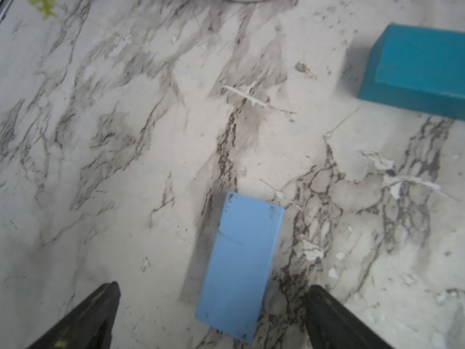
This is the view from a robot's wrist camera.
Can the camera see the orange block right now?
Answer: No
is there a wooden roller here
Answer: No
